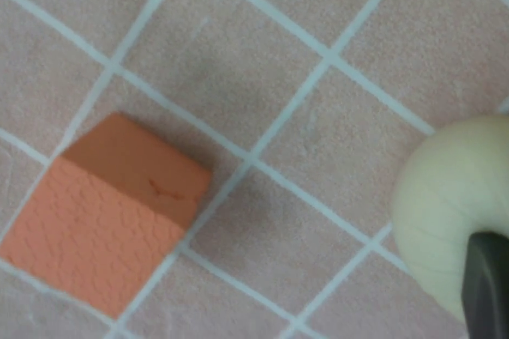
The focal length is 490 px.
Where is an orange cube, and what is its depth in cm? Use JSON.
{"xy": [106, 217], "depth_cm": 12.3}
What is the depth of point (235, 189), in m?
0.15
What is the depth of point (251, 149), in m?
0.14
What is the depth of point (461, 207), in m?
0.12
